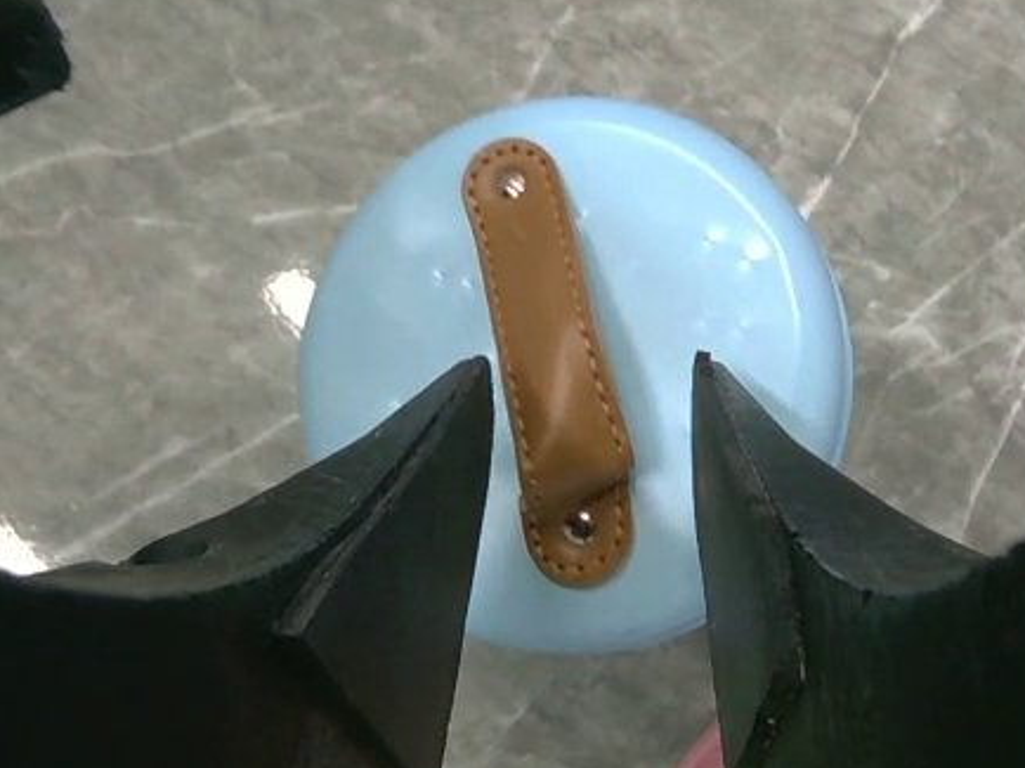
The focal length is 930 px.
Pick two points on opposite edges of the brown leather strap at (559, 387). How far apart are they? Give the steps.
True size ≈ 8.3 cm
Opposite edges: (514, 141), (595, 582)
Size in the image = √((595 - 514)² + (582 - 141)²) = 448 px
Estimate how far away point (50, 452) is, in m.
0.318
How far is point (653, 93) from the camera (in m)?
0.390
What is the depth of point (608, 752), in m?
0.298
